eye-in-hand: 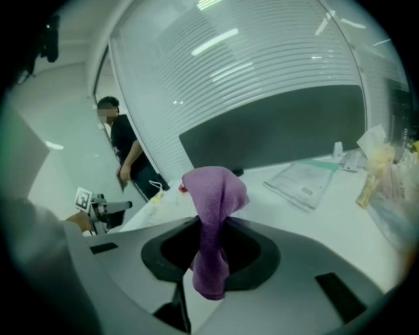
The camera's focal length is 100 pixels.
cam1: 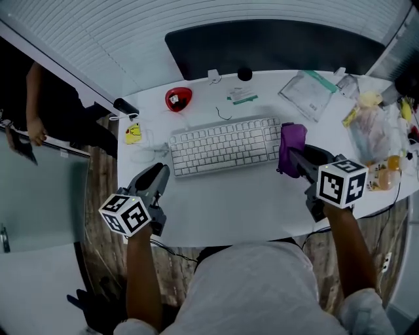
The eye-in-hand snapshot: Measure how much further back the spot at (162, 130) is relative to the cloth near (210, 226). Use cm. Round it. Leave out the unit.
46
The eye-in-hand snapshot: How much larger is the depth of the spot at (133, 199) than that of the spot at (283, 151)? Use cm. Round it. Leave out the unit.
90
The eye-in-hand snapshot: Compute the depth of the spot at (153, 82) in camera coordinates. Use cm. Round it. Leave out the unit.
40
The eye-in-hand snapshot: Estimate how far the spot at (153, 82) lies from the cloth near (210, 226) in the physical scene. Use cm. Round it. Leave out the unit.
70
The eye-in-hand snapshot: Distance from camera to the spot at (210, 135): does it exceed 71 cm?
no
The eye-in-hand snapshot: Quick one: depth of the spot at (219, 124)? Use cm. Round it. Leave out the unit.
35
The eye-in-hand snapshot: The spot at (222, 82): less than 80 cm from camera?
yes
